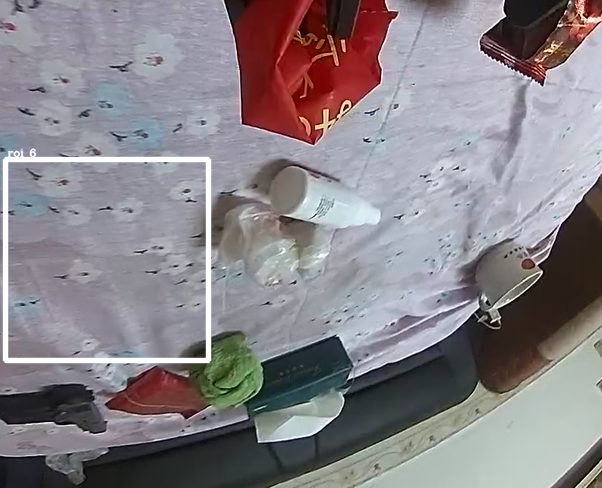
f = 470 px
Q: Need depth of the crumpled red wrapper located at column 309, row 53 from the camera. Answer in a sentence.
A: The camera is 0.3 ft from the crumpled red wrapper located at column 309, row 53.
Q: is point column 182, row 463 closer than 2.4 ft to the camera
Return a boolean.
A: False
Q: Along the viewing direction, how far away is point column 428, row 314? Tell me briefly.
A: Maybe 2.2 ft.
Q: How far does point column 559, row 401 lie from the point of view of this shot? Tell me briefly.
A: About 7.2 ft from the camera.
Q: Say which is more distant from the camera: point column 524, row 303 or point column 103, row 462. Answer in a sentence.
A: Point column 524, row 303 is further away.
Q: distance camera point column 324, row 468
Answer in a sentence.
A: Its depth is about 5.8 ft.
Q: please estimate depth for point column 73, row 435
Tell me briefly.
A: Around 1.9 ft.
